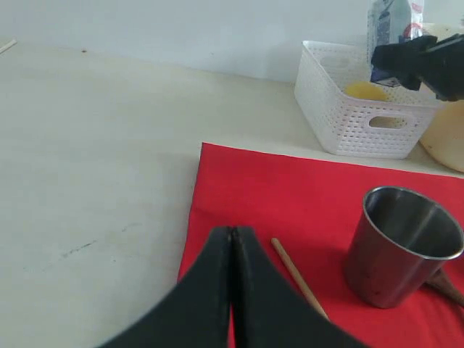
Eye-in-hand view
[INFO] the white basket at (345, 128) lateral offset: 0.146 metres right.
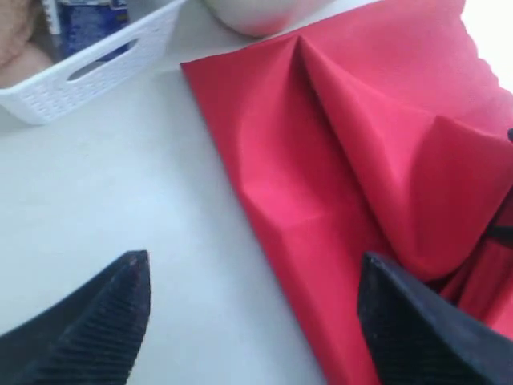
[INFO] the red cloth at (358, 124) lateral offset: 0.084 metres right.
